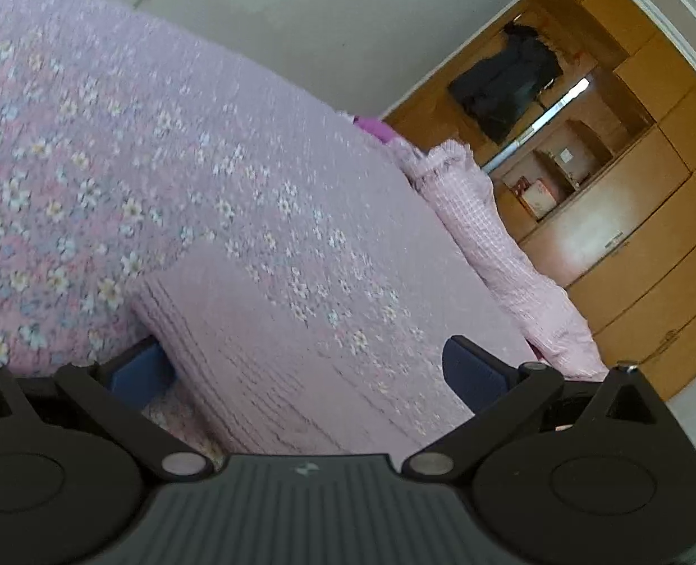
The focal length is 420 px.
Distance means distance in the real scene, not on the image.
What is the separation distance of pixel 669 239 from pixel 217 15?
123.50 inches

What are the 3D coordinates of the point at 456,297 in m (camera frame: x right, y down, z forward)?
(0.153, 0.022, 0.586)

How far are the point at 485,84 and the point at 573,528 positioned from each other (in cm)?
340.7

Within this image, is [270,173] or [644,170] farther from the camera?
[644,170]

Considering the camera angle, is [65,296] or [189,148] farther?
[189,148]

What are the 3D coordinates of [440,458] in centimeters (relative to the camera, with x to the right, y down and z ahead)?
(1.6, 3.0, 6.6)

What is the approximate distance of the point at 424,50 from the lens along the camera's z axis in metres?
3.02

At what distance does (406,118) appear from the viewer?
3.57 m

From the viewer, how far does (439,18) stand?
2.69 meters

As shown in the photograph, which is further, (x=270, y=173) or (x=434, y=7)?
(x=434, y=7)

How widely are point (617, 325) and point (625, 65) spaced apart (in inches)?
74.23

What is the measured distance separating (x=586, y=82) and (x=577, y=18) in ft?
1.83

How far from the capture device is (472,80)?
9.646ft

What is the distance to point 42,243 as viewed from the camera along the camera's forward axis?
0.444 feet

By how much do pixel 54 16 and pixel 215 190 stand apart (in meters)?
0.21

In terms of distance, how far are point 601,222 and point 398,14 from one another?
1.98 m

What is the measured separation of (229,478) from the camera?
0.06m

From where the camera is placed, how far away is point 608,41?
2.42 m

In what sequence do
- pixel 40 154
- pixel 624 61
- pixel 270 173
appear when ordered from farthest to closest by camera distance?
pixel 624 61 → pixel 270 173 → pixel 40 154

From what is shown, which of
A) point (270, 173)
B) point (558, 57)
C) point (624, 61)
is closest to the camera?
point (270, 173)

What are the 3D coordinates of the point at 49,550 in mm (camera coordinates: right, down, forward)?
(-37, 36, 36)

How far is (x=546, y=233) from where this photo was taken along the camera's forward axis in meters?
2.69

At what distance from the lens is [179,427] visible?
13.9 centimetres
